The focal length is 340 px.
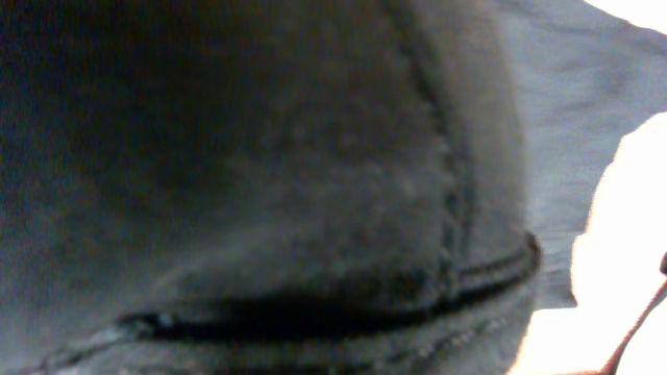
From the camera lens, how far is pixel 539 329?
1.482ft

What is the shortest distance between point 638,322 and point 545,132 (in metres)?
0.433

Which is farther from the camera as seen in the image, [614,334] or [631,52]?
[614,334]

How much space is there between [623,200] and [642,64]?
0.160 metres

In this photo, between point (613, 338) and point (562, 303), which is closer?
point (562, 303)

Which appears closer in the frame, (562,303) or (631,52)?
(631,52)

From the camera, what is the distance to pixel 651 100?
1.055 ft

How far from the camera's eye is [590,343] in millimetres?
508

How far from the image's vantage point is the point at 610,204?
0.379 meters

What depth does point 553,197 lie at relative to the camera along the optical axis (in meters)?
0.350

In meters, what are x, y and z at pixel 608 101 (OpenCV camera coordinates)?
(0.254, -0.081, 0.310)

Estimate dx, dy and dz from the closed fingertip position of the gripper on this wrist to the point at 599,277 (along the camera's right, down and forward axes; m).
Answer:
(0.348, 0.083, 0.342)

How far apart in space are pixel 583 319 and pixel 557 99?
35.2 cm

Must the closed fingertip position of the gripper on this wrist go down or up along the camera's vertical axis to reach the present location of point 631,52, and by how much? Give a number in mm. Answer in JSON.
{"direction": "up", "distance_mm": 152}

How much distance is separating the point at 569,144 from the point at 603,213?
12.3 centimetres

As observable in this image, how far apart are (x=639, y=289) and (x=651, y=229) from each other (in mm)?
112

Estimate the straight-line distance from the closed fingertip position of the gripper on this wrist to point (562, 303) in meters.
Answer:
0.472

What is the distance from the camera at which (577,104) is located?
305 mm

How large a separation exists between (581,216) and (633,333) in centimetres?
32.3

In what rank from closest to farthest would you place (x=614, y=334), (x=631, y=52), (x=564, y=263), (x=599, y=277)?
(x=631, y=52), (x=564, y=263), (x=599, y=277), (x=614, y=334)

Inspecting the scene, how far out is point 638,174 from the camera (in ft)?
1.209

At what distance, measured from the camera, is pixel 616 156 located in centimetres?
34.7

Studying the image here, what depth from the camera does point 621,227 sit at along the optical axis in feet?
1.322

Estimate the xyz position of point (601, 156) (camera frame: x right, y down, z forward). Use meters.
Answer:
(0.274, -0.033, 0.342)

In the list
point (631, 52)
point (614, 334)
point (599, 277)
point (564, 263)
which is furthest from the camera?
point (614, 334)

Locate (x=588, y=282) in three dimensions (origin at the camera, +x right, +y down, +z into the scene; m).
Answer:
(0.330, 0.122, 0.435)
